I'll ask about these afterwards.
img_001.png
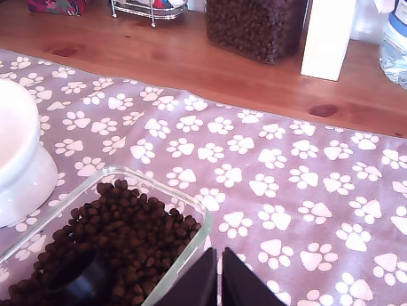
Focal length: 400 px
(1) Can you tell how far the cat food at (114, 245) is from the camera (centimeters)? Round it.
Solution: 32
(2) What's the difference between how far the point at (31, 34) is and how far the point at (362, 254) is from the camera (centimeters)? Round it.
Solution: 34
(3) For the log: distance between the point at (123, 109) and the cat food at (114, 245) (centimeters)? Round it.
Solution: 25
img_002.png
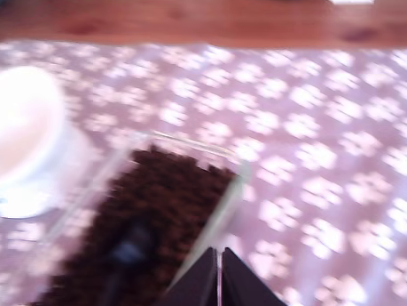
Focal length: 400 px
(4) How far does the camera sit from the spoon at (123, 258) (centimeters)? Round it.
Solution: 28
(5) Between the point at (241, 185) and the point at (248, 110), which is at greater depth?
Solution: point at (248, 110)
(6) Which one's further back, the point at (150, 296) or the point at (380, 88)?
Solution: point at (380, 88)
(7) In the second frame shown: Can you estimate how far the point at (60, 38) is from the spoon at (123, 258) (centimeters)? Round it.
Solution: 47
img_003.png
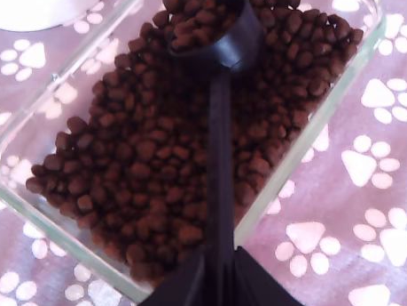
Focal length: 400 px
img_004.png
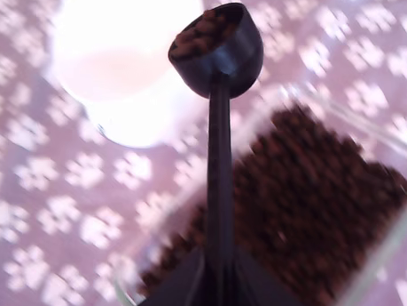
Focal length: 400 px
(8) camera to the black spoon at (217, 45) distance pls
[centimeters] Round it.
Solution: 19
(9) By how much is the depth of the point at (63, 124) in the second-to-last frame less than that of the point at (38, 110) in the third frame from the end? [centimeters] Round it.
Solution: 21
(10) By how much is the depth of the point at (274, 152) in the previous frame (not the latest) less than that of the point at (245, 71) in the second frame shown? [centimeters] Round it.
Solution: 30
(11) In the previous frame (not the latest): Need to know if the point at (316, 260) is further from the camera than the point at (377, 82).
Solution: no
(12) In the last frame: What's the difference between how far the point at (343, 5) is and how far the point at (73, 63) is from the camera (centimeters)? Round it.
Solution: 5
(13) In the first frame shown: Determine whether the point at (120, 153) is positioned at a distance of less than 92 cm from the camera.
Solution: yes
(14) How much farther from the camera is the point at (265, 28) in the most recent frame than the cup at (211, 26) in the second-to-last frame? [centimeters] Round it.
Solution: 20
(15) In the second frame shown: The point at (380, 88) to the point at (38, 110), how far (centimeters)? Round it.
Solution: 35
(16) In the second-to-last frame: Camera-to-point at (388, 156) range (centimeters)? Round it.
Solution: 23
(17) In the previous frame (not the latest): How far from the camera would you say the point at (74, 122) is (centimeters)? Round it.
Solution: 21
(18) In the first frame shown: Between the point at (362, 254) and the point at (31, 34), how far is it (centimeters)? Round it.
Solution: 62
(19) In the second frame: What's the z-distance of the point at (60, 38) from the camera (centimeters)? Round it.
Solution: 64
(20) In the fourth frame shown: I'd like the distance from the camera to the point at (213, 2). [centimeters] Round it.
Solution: 43
